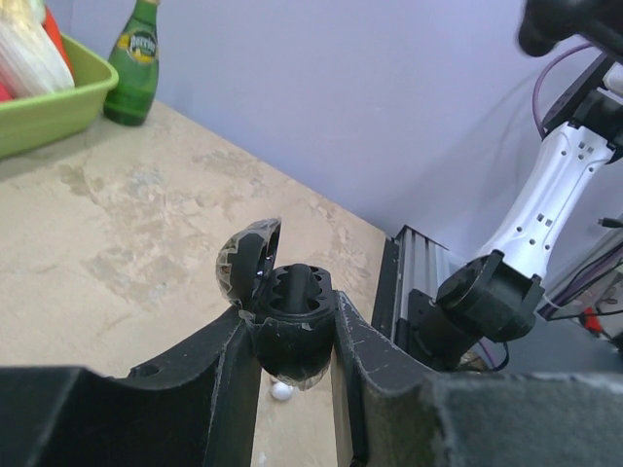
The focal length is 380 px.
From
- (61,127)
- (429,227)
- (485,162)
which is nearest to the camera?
(61,127)

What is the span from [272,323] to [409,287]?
504 millimetres

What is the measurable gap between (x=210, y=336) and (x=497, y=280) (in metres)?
0.362

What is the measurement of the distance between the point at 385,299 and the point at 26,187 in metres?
0.449

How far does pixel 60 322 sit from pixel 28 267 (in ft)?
0.216

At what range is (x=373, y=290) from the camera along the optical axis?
539 millimetres

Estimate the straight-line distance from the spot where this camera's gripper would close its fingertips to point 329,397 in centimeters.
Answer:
25.8

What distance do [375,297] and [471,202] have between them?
28.2 cm

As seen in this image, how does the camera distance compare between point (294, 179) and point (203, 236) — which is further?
point (294, 179)

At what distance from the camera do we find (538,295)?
0.383 meters

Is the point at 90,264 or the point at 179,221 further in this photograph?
the point at 179,221

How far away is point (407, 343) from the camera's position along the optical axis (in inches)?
18.62

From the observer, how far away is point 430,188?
0.680m

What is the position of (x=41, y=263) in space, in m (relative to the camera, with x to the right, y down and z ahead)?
(-0.246, 0.024, 0.334)

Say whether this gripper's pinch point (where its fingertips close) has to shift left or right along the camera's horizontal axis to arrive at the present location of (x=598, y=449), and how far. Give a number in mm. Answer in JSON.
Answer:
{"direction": "right", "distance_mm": 31}

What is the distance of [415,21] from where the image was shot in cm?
56.6

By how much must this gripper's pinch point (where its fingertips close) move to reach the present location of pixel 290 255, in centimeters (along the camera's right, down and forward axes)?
(-2.8, 0.1, 36.2)

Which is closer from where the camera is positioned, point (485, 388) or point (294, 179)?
point (485, 388)

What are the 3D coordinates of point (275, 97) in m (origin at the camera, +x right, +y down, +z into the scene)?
(-0.074, -0.246, 0.671)

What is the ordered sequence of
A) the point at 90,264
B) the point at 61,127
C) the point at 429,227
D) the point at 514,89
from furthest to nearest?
the point at 429,227, the point at 514,89, the point at 61,127, the point at 90,264

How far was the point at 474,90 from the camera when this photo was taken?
1.937 ft

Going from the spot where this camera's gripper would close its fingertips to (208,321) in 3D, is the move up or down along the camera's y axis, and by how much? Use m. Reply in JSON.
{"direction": "down", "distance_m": 0.059}

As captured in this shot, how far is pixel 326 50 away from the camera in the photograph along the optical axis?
0.615 m

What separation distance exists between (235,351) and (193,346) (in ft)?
0.034

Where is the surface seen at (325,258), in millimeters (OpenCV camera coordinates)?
(11, 31, 543)

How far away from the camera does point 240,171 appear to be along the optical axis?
617mm

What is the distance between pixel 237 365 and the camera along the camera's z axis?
3.36 inches
